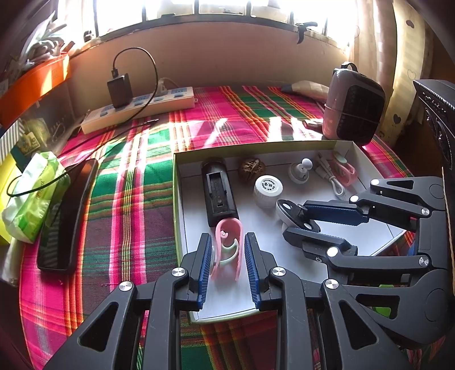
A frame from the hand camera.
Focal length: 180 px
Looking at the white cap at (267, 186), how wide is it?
25 millimeters

